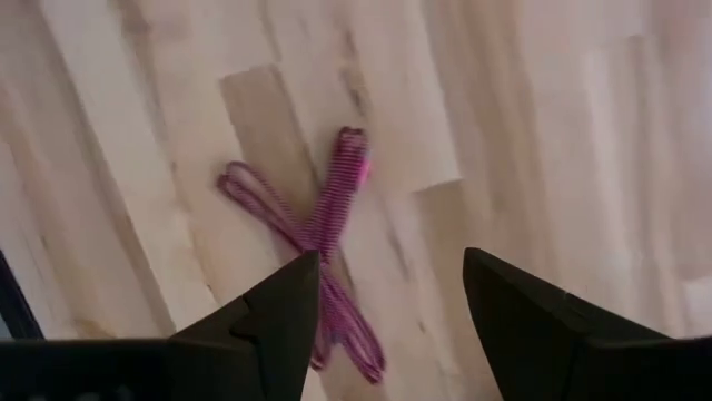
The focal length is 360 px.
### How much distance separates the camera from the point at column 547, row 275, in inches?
9.8 in

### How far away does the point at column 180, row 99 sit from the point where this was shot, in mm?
229 mm

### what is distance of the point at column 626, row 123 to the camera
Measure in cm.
22.9 cm

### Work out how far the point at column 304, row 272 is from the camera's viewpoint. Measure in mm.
90 mm

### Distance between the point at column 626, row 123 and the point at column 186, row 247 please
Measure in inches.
11.9 in

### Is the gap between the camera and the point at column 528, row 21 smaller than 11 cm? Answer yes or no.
no

